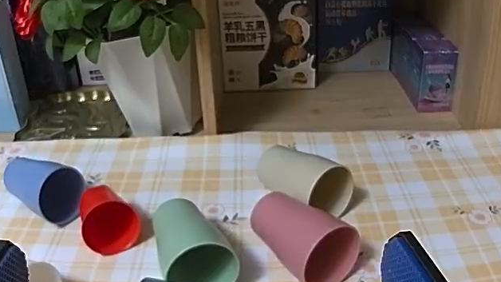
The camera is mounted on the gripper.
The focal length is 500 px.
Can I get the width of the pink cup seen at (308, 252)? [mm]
61 mm
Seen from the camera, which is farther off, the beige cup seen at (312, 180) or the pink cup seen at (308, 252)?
The beige cup
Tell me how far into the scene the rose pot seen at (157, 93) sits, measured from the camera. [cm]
72.6 cm
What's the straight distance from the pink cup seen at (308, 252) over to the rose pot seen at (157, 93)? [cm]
37.9 cm
